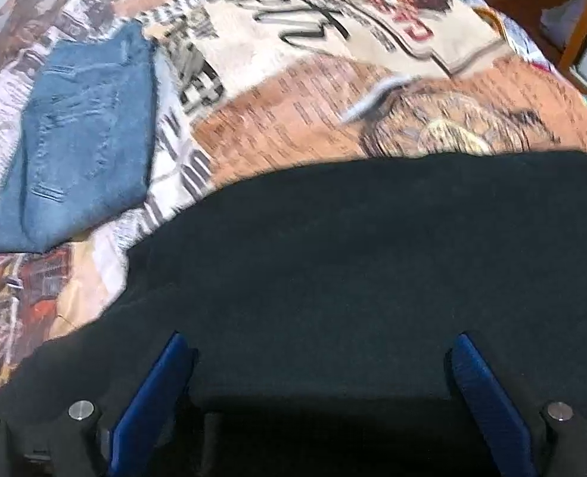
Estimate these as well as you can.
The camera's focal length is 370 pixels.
> Let me know the depth of the surface at <366, 141>. I need it in cm.
23.0 cm
> Taking 20 cm as the threshold, is the surface at <143, 49> beyond it from the camera?
yes
> Between the surface at <573, 41> and the surface at <276, 222>, how far is it? I need it in cm.
146.4 cm
> So how far away from us is the surface at <573, 41> in this picture? I need it in cm.
91.1 cm
> How far does the surface at <484, 368> lie from the point of view of this shot? I need it in cm.
8.2 cm
